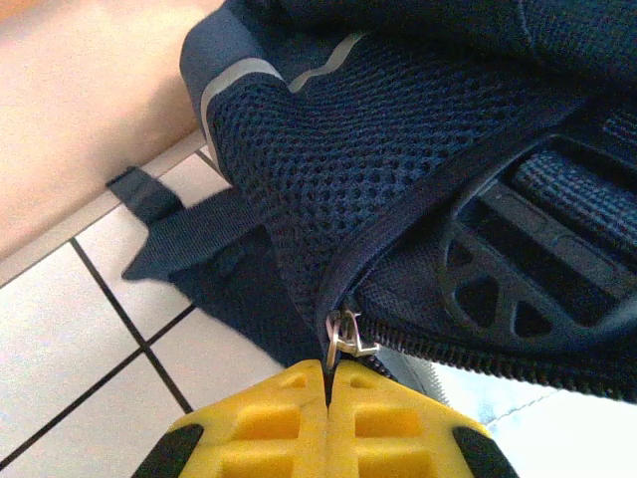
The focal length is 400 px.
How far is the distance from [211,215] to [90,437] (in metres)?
0.129

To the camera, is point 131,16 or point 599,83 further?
point 131,16

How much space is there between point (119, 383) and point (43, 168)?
15.4 cm

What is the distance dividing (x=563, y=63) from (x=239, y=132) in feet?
0.242

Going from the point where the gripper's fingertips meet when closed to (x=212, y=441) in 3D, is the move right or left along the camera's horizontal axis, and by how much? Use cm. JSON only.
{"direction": "left", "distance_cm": 1.7}

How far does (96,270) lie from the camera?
238 mm

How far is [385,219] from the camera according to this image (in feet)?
0.263

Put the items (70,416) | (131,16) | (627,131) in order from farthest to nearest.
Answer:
(131,16) → (70,416) → (627,131)

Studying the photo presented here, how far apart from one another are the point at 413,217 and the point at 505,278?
20 mm

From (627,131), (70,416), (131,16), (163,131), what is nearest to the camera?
(627,131)

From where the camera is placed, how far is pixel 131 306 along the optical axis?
0.729 feet

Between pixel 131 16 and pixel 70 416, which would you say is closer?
pixel 70 416

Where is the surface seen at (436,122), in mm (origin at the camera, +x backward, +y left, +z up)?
(-87, -27, 26)

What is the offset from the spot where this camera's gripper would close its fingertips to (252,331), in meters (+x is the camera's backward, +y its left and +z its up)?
(-0.111, 0.035, -0.012)

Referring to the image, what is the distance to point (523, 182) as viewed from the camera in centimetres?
7.3

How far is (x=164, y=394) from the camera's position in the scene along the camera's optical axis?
19.5 centimetres

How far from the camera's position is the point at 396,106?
96mm

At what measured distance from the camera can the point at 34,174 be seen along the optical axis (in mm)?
253

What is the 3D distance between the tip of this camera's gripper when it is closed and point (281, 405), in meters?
0.025

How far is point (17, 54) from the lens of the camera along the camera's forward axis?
0.215 metres

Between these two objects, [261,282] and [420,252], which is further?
[261,282]

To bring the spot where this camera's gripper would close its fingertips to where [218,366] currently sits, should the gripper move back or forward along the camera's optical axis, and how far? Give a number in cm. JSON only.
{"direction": "forward", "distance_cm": 10.5}

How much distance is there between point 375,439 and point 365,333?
0.025 metres

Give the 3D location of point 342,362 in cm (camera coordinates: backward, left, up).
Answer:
(-8.7, -0.6, -2.7)

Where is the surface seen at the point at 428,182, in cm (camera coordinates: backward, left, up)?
(-8.0, -2.3, 1.2)

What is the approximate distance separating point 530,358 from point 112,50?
280mm

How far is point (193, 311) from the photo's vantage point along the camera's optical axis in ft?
0.709
